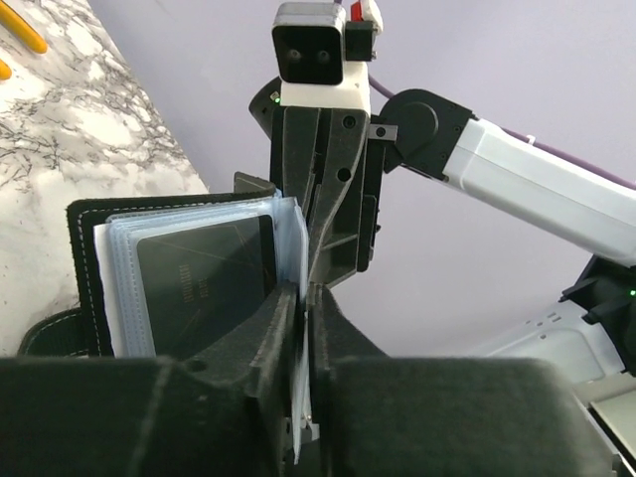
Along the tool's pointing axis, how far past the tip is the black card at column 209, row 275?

0.2 inches

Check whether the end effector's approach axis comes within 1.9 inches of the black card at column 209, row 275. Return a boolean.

true

